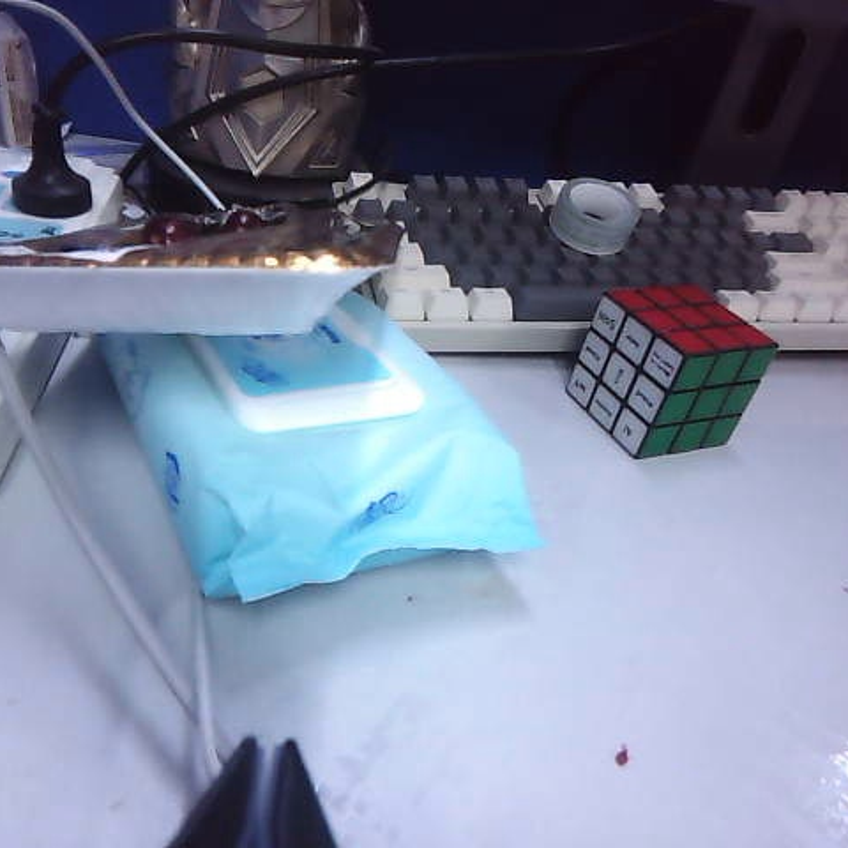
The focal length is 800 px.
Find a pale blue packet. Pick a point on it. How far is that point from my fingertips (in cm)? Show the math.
Where the fingertips would meet: pixel (268, 747), depth ~ 9.5 cm
Pale blue packet: pixel (317, 444), depth ~ 25.9 cm
Ahead = object depth - fingertip depth = 25.9 - 9.5 = 16.4 cm
Right of the fingertips ~ 0.0 cm
Down from the fingertips ~ -3.2 cm
Straight-line distance = sqrt(ahead**2 + right**2 + down**2) = sqrt(16.4**2 + 0.0**2 + (-3.2)**2) = 16.7 cm
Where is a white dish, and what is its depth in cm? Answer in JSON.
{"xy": [147, 272], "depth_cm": 20.5}
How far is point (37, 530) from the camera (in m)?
0.280
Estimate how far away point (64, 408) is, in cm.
33.4
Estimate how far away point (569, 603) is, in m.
0.284
